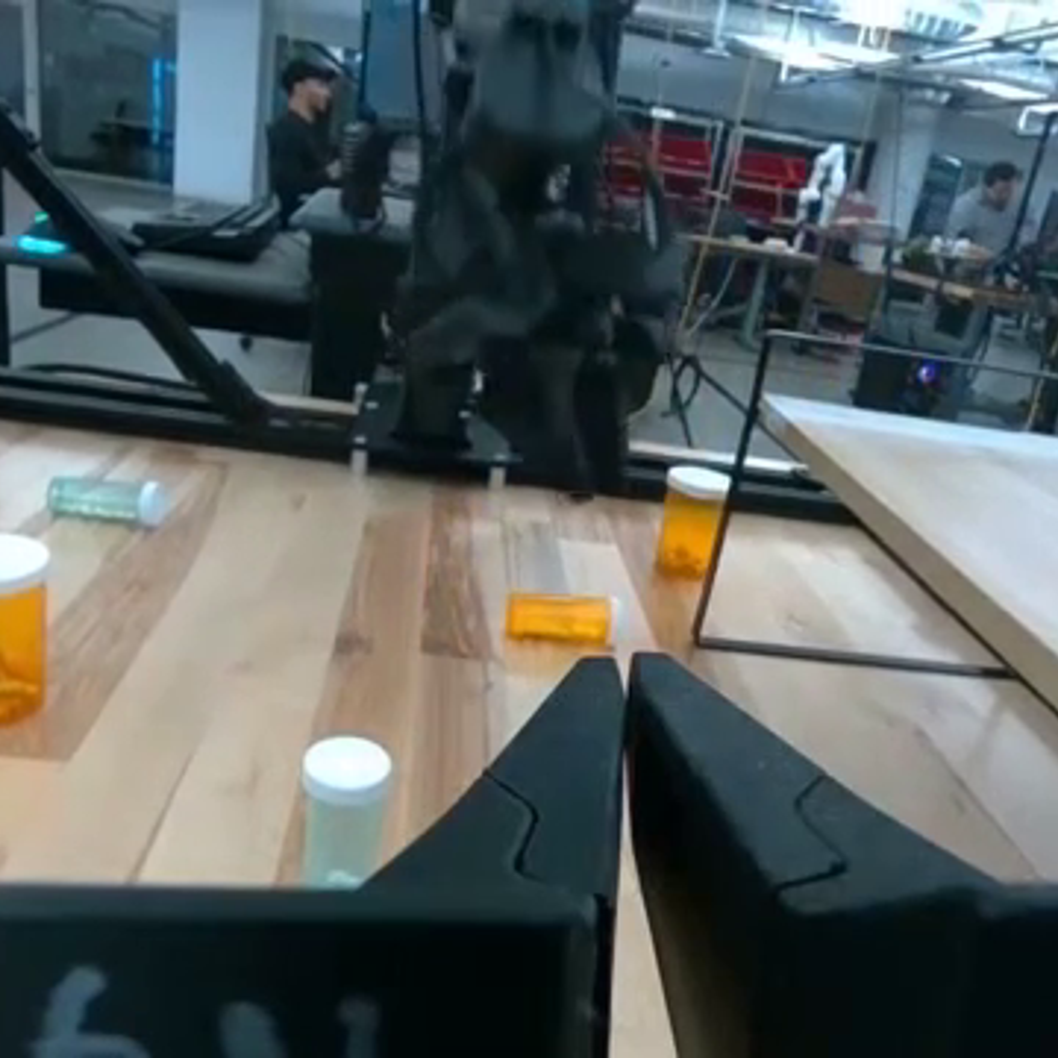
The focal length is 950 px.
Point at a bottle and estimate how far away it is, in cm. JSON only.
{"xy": [83, 498], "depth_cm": 57.7}
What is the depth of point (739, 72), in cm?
440.0
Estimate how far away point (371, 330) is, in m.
1.11
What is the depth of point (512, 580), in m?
0.59
